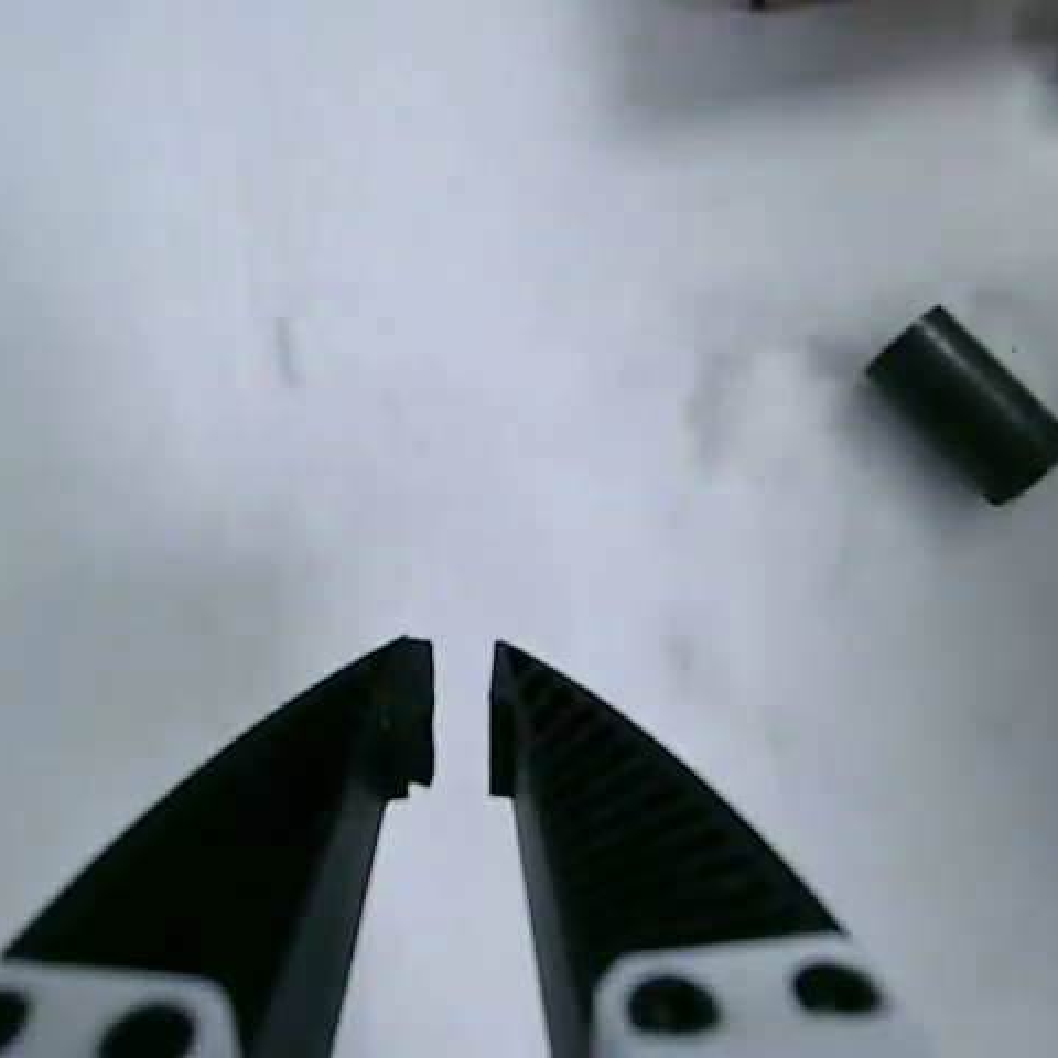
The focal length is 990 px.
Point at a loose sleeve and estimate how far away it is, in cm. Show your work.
Location: (973, 404)
Opposite edges: (898, 337), (1039, 478)
Span in the image = sqrt((1039 - 898)**2 + (478 - 337)**2) = 199 px
Physical span ~ 3.4 cm
Distance = focal length * physical span / span in the image = 990 * 3.4 / 199 = 16.9 cm
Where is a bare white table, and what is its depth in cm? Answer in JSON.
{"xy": [109, 329], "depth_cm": 22.8}
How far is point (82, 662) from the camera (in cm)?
22.0
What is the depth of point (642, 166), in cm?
20.7
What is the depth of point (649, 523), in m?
0.198
